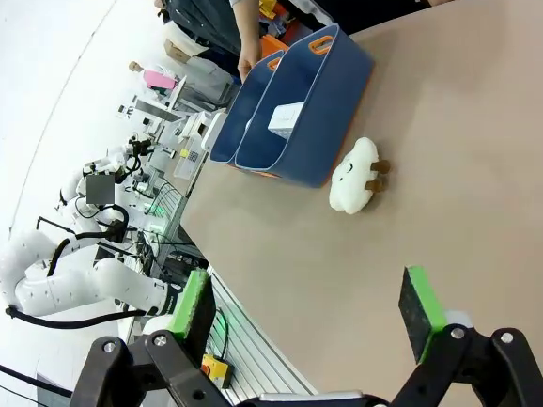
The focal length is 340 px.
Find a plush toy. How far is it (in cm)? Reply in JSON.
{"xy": [354, 181], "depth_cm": 41.8}
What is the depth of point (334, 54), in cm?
50.9
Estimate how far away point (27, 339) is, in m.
2.851
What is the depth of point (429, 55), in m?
0.451
